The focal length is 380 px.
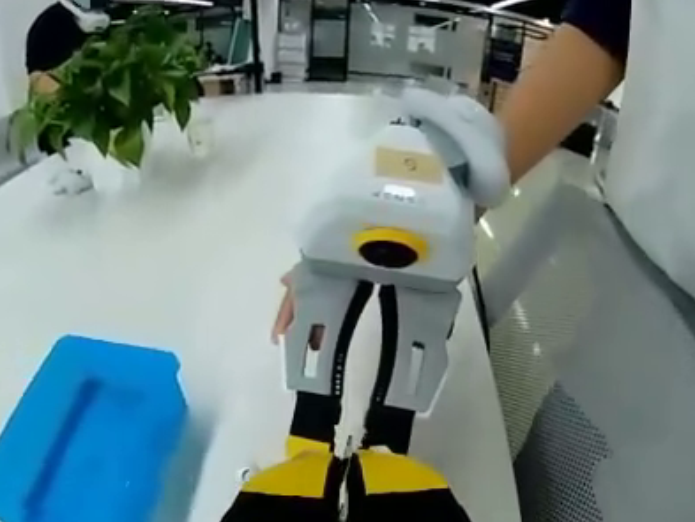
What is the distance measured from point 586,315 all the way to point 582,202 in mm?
109

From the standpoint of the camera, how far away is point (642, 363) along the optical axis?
211 millimetres

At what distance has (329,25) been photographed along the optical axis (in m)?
5.538

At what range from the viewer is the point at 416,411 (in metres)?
0.163

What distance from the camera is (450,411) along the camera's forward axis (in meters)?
0.277

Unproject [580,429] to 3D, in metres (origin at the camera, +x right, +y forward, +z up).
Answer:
(0.191, 0.238, -0.132)

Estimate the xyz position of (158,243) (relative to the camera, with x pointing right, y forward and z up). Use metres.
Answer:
(-0.262, 0.472, 0.028)

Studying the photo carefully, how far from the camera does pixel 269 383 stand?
11.58 inches

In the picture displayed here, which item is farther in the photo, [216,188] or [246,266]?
[216,188]

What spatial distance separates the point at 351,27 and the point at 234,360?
6627 mm

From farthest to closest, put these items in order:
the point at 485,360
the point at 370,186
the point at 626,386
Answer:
the point at 485,360
the point at 626,386
the point at 370,186

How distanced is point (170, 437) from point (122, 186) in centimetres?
58.6

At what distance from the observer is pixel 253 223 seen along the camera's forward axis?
20.71 inches

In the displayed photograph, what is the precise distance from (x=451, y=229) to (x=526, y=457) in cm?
24.6

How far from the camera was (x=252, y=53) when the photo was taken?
162.5 cm

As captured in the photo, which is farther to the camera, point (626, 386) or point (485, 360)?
point (485, 360)

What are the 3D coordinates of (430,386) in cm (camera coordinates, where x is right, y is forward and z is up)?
(4.0, 16.8, -5.9)

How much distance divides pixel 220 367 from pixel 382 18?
6.631 m

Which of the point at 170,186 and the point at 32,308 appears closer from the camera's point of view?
the point at 32,308

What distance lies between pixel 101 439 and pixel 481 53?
677.4cm

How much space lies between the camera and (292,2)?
5.343 metres

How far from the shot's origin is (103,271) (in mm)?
413

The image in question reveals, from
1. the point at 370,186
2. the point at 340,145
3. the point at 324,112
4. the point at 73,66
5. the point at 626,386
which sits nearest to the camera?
the point at 370,186
